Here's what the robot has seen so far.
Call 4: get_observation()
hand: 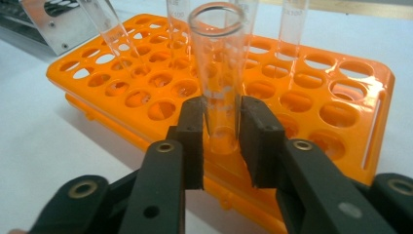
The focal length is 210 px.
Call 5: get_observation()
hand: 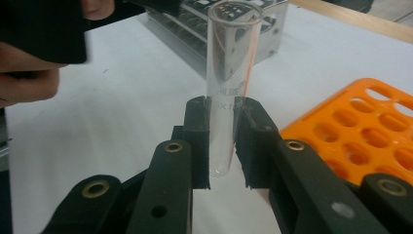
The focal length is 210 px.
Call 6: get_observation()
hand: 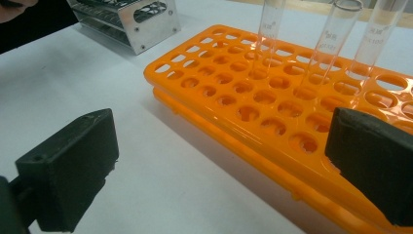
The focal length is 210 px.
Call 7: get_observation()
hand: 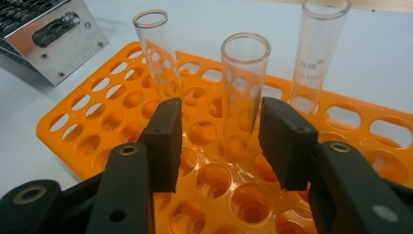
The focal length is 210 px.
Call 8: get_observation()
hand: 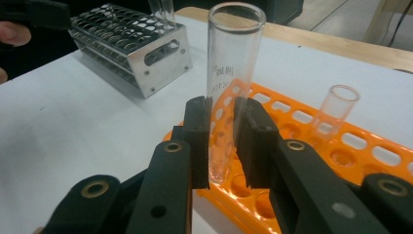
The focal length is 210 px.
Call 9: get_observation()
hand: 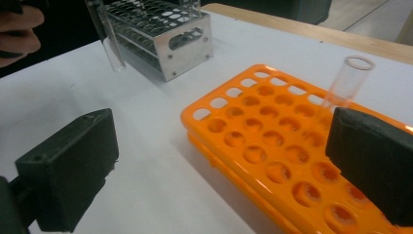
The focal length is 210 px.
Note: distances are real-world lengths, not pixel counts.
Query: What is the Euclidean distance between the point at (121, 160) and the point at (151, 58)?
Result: 7.0 inches.
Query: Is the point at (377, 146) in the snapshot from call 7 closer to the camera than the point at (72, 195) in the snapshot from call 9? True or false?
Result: False.
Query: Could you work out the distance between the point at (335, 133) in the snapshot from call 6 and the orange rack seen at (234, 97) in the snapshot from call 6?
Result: 4.0 inches.
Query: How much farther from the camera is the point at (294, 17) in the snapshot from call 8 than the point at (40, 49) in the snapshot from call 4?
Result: 59.9 inches.
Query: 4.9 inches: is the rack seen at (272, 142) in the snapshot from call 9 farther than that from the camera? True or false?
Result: True.
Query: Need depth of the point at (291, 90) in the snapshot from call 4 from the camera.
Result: 5.1 inches.
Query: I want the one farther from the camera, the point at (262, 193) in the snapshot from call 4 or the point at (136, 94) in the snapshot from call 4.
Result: The point at (136, 94) in the snapshot from call 4.
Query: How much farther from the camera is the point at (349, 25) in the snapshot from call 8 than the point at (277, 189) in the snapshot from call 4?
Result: 66.8 inches.
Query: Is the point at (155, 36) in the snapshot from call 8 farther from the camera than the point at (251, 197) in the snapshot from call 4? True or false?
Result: True.
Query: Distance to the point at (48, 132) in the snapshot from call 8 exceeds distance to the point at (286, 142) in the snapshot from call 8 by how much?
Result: 8.6 inches.
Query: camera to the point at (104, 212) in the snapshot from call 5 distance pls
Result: 2.0 inches.
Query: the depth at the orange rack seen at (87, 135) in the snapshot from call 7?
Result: 5.9 inches.
